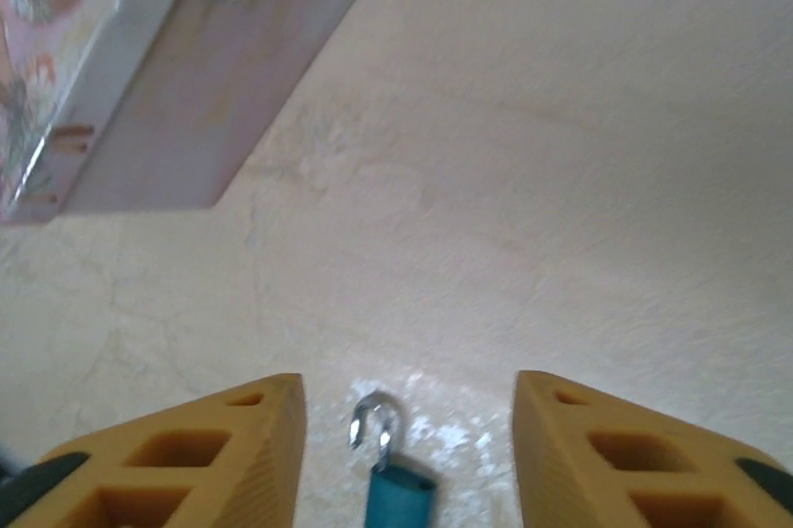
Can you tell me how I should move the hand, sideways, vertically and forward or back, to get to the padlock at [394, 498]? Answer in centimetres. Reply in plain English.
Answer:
0.6 cm to the left, 10.5 cm down and 5.2 cm forward, gripper frame.
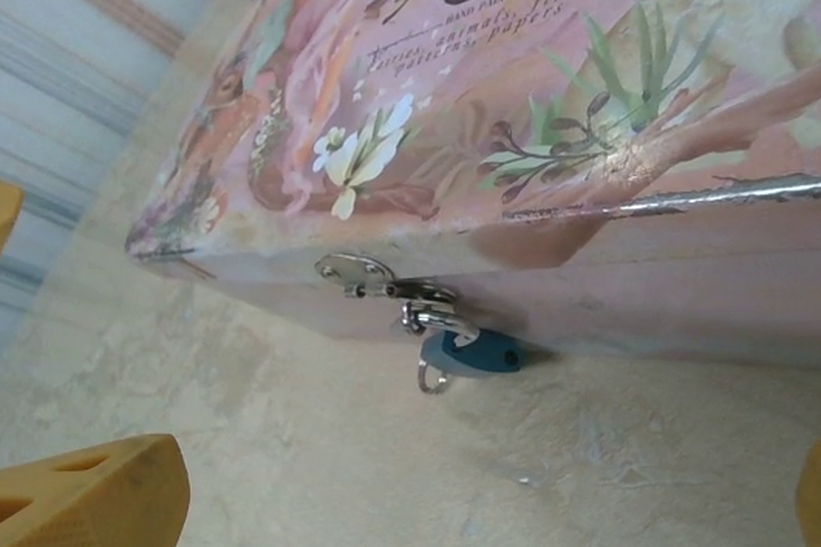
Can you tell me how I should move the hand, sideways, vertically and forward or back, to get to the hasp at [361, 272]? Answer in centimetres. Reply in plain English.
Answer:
3.0 cm to the left, 0.5 cm up and 5.1 cm forward, gripper frame.
